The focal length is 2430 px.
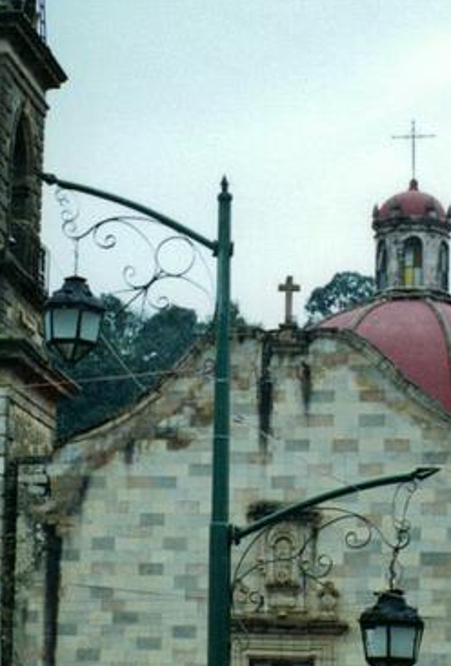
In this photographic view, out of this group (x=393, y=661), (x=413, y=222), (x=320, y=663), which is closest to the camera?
(x=393, y=661)

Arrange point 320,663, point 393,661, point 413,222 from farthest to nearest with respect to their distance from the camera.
point 413,222 > point 320,663 > point 393,661

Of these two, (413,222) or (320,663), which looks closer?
(320,663)

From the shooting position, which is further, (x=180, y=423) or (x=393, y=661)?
(x=180, y=423)

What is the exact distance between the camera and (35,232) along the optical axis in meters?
36.1

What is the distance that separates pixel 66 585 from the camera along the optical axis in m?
33.8

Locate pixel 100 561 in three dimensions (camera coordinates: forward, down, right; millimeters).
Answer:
(33929, 3200, -1748)

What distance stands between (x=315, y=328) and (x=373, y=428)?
178 cm

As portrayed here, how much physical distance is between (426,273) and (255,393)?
17.4 meters

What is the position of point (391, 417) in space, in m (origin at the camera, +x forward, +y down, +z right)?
(34.04, 1.19, 2.33)

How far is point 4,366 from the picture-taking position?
1332 inches

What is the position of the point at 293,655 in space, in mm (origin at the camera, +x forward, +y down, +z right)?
(33326, 4452, 942)

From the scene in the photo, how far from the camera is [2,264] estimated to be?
3407 centimetres

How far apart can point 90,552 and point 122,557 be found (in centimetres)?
48

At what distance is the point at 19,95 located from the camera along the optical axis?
1402 inches

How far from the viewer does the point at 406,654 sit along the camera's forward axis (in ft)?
61.1

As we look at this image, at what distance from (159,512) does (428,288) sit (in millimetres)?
17644

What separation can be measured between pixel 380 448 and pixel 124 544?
151 inches

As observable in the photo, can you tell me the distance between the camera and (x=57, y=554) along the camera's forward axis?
33898 millimetres

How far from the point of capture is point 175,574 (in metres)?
33.8

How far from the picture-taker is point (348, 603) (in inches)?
1313

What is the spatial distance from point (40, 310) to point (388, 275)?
1651cm
